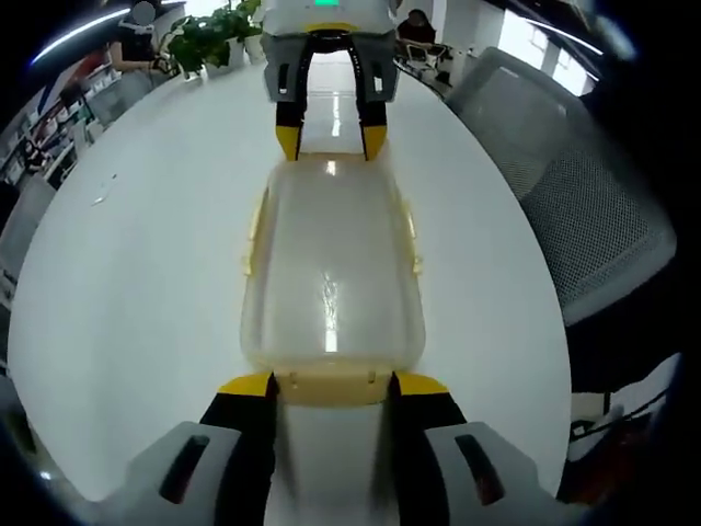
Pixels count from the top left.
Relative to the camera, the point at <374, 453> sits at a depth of 9.8 centimeters.
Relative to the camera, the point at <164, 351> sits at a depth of 12.0 centimeters.
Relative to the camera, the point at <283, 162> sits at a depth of 20.6 centimeters.
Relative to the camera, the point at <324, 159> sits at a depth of 20.6 centimeters.
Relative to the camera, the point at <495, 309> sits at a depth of 14.1 centimeters.
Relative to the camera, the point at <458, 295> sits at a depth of 14.6 centimeters.
